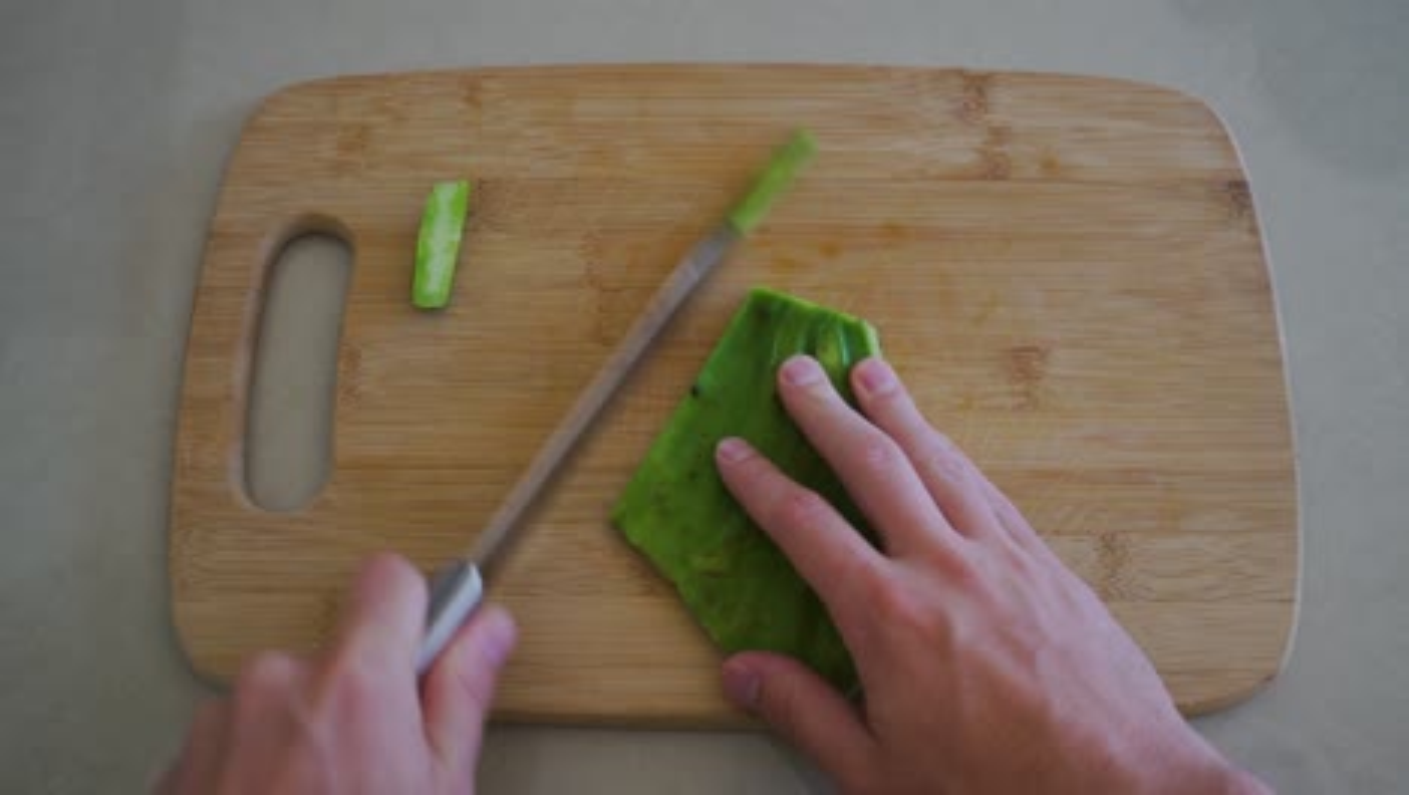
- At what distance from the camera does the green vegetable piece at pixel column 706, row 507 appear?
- 15.8 in
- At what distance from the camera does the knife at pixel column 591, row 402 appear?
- 16.1 in
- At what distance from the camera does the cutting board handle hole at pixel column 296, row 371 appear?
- 17.5 in
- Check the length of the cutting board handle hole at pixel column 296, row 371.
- 4.0 in
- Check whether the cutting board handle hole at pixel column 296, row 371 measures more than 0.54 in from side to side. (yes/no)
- yes
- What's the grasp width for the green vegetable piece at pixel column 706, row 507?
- 2.9 in
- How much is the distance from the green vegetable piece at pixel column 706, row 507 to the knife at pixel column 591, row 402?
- 2.1 in
